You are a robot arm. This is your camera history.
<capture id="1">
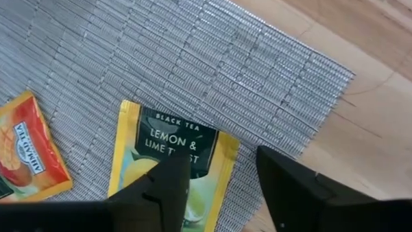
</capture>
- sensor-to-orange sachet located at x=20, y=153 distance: 142 mm
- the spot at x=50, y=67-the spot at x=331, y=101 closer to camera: the spot at x=331, y=101
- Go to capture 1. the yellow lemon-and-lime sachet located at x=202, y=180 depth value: 115 mm
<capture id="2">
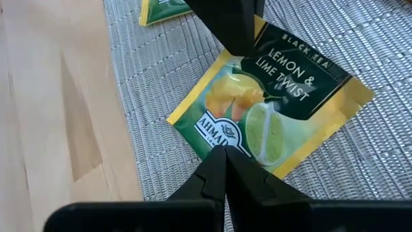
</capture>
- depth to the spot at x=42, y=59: 184 mm
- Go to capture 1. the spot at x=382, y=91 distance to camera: 93 mm
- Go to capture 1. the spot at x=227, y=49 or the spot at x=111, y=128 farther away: the spot at x=111, y=128
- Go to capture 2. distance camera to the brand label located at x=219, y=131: 107 mm
